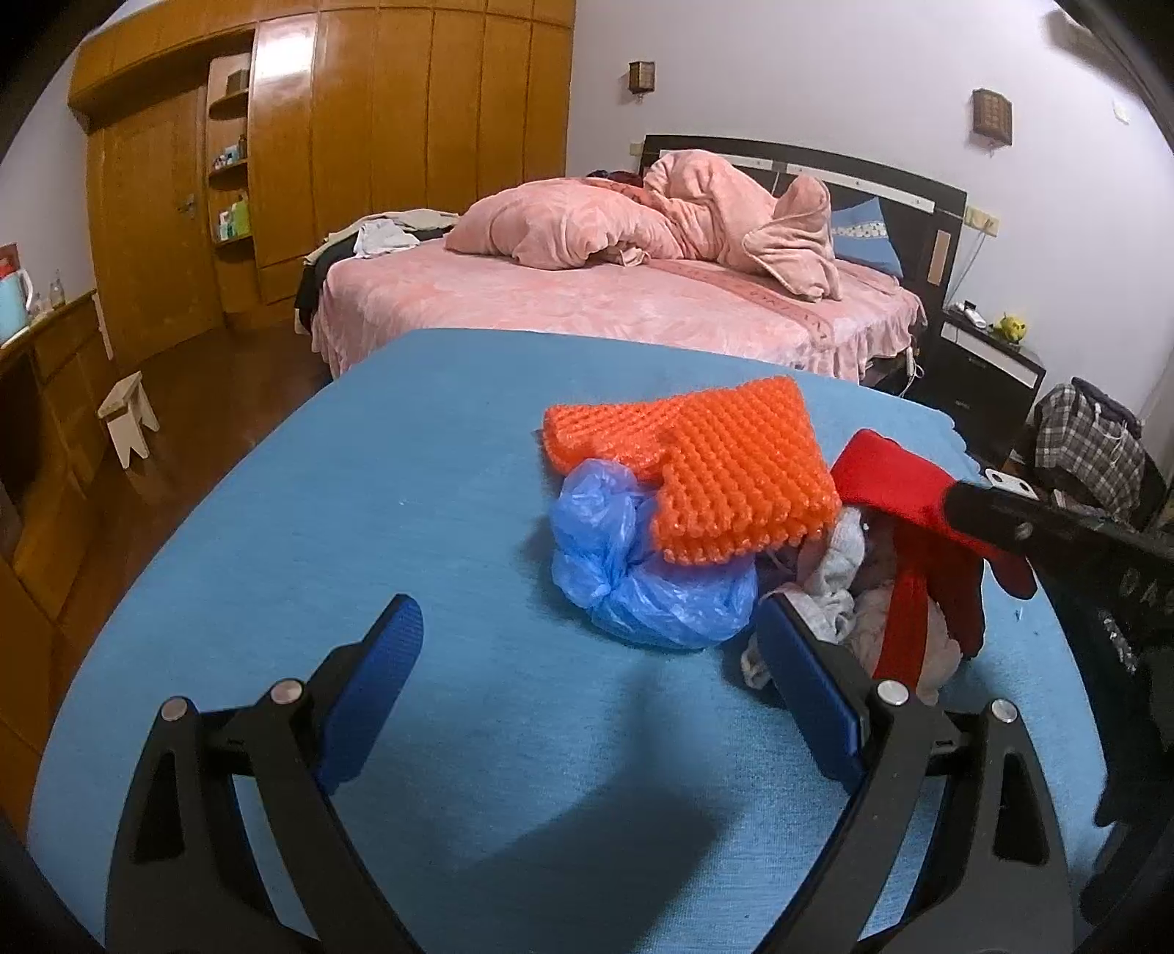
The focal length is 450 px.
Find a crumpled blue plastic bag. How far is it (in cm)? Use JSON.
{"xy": [646, 573], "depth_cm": 16.2}
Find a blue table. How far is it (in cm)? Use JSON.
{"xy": [411, 471], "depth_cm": 25.3}
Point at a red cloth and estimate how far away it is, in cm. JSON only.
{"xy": [918, 528], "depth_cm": 13.9}
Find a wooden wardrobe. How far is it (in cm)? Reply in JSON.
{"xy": [329, 148], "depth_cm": 178.2}
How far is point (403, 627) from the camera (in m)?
0.102
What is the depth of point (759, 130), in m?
1.763
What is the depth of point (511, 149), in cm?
257.8
